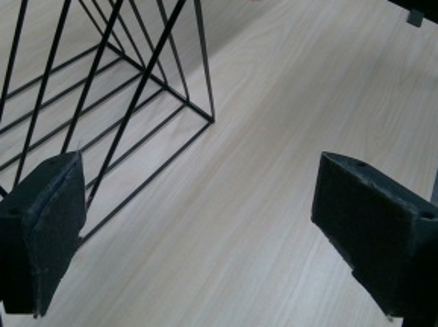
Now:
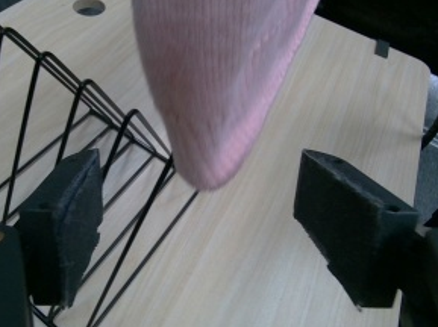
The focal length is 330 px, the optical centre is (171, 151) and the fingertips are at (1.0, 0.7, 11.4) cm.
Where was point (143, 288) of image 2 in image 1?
[140, 209]
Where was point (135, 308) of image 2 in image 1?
[130, 227]
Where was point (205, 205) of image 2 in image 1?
[215, 138]
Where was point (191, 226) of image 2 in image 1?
[199, 156]
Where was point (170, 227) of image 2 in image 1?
[175, 155]
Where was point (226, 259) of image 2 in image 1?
[232, 192]
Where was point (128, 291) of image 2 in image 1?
[125, 209]
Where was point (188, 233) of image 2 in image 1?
[194, 163]
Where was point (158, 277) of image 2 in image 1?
[157, 201]
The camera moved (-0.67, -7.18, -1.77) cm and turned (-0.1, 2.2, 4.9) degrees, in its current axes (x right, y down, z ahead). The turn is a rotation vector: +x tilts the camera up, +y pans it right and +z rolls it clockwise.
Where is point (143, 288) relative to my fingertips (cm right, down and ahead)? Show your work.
Same point in image 1: (140, 209)
Lens distortion: small
With the camera's turn undone = (140, 209) rotated by (0.1, -2.2, -4.9) degrees = (132, 212)
Parallax in y = 212 - 288 = -76 px
Pixels from centre = 212 - 151 = 61 px
Depth = (focal length × move down - pixels from centre × move ahead) / parallax = (330 × (-7.18) - 61 × (-1.77)) / (-76) = (-2369.4 - (-107.97)) / (-76) = -2261.43 / (-76) = 29.8 cm
Right of the camera = (x - centre x) × depth / focal length = (143 - 171) × 29.8 / 330 = -2.5 cm
Down from the camera = (y - centre y) × depth / focal length = (288 - 151) × 29.8 / 330 = 12.4 cm
Offset = (right, down, depth) - fingertips = (-2.5, 12.4, 29.8) - (1.0, 0.7, 11.4) = (-3.5, 11.7, 18.4) cm
Between the fingers? no
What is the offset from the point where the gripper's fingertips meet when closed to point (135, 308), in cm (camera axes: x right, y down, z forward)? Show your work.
Same point in image 1: (130, 227)
Lens distortion: small
With the camera's turn undone = (130, 227) rotated by (0.1, -2.2, -4.9) degrees = (124, 231)
Parallax in y = 231 - 308 = -77 px
Pixels from centre = 231 - 151 = 80 px
Depth = (focal length × move down - pixels from centre × move ahead) / parallax = (330 × (-7.18) - 80 × (-1.77)) / (-77) = (-2369.4 - (-141.6)) / (-77) = -2227.8 / (-77) = 28.9 cm
Right of the camera = (x - centre x) × depth / focal length = (135 - 171) × 28.9 / 330 = -3.2 cm
Down from the camera = (y - centre y) × depth / focal length = (308 - 151) × 28.9 / 330 = 13.7 cm
Offset = (right, down, depth) - fingertips = (-3.2, 13.7, 28.9) - (1.0, 0.7, 11.4) = (-4.2, 13.0, 17.5) cm
Between the fingers? no
